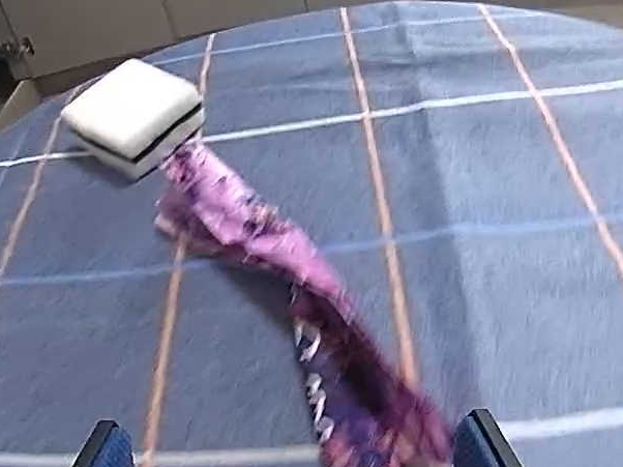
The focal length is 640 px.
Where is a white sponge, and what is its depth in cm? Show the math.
Pixel: (140, 111)
Edge pixels: (91, 154), (179, 77)
Size in the image = √((179 - 91)² + (154 - 77)²) = 117 px
True size ≈ 6.2 cm
Distance = focal length × true size / size in the image = 640 × 6.2 / 117 = 33.9 cm
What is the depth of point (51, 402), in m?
0.231
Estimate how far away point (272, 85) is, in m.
0.356
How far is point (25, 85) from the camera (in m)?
1.758
